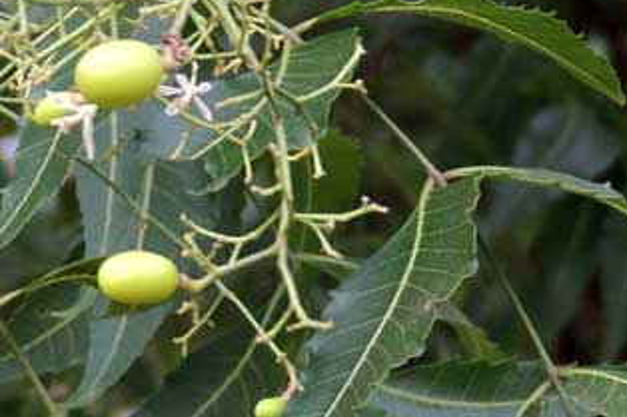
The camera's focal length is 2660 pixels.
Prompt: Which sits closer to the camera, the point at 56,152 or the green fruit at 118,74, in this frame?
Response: green fruit at 118,74

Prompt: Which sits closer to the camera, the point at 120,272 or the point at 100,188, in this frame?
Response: point at 120,272

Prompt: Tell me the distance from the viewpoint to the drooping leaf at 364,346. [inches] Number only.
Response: 16.7

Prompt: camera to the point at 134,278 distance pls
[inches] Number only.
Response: 16.2

